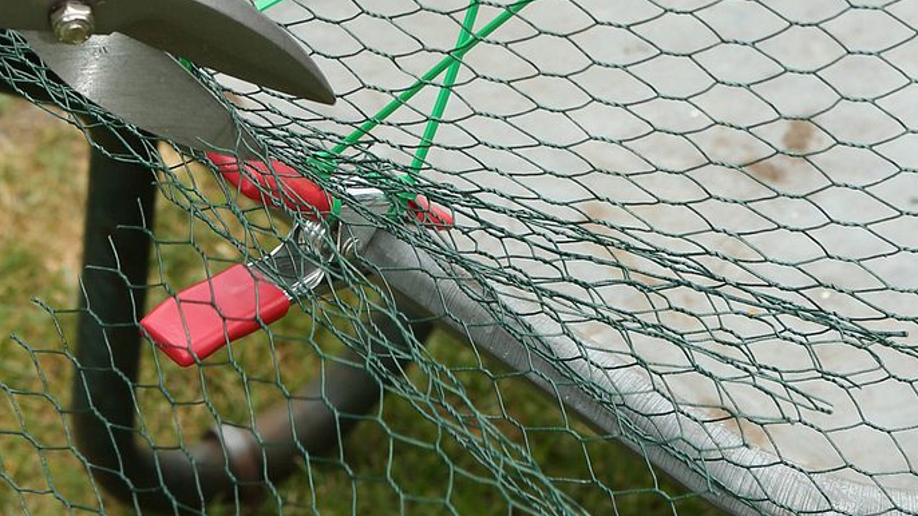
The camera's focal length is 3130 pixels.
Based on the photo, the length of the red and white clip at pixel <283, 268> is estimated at 7.2 cm.
